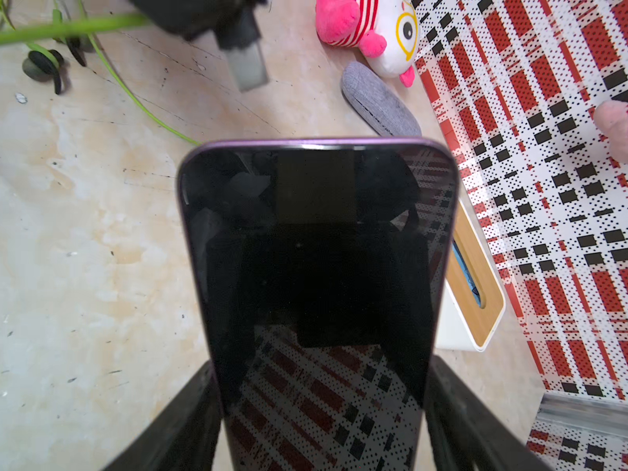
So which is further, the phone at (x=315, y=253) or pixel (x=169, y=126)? Pixel (x=169, y=126).
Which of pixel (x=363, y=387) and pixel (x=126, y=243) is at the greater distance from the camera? Pixel (x=126, y=243).
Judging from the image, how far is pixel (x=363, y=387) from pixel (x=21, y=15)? Approximately 0.337 m.
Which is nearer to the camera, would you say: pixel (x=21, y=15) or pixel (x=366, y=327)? Pixel (x=366, y=327).
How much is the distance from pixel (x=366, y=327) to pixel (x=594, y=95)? Approximately 0.586 m.
